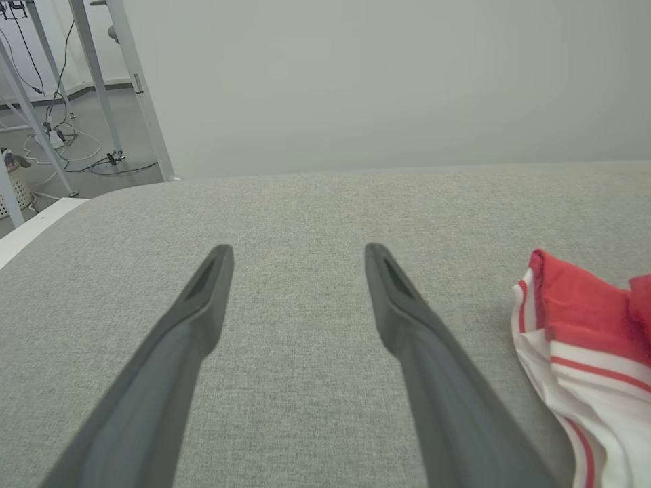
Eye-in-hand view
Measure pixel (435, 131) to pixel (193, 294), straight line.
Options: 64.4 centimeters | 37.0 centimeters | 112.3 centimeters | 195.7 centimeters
64.4 centimeters
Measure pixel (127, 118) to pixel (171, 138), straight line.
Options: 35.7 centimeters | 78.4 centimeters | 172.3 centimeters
172.3 centimeters
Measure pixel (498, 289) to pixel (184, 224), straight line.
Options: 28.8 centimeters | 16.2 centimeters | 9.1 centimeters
28.8 centimeters
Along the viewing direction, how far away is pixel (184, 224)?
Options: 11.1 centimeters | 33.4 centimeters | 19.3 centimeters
33.4 centimeters
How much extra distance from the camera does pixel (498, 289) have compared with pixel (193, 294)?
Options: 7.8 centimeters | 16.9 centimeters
16.9 centimeters
